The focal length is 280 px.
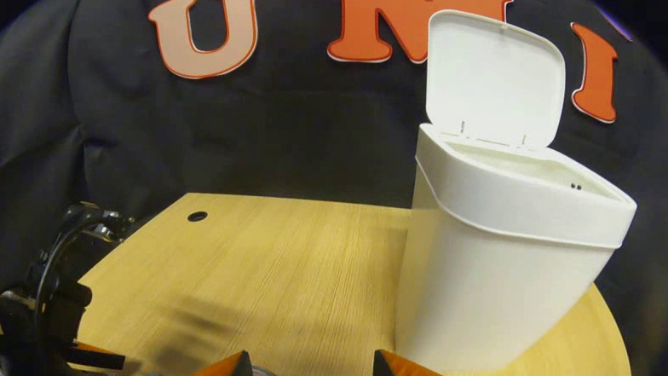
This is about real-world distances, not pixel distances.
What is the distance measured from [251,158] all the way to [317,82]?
273mm

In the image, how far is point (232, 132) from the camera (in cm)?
62.6

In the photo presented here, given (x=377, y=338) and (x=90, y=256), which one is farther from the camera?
(x=90, y=256)

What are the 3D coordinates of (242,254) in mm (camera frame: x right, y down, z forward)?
(-191, 154, 529)

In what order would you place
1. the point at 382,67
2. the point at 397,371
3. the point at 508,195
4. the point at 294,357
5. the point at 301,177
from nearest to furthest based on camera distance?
the point at 397,371, the point at 508,195, the point at 294,357, the point at 382,67, the point at 301,177

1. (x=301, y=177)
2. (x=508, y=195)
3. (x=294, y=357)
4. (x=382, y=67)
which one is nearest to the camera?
(x=508, y=195)

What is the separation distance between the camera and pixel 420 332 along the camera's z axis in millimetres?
240

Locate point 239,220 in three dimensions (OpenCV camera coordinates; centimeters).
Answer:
(-23.3, 8.6, 64.3)

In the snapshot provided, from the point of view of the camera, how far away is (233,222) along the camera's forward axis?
0.636m

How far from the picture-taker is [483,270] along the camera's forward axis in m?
0.178

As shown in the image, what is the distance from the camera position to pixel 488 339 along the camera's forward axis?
0.219 meters

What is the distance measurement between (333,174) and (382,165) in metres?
0.120

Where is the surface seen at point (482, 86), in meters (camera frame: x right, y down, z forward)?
(0.183, -0.152, 0.280)

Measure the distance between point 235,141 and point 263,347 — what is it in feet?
1.733

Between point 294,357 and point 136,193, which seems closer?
point 294,357

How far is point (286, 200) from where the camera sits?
2.361 ft

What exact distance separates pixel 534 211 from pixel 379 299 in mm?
338

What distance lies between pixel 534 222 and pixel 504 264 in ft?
0.153

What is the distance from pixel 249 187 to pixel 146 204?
322 millimetres

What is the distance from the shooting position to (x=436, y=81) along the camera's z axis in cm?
29.2

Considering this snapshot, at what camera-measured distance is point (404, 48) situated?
17.52 inches

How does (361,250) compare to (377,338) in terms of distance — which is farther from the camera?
(361,250)

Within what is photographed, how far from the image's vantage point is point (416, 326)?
24.5 centimetres
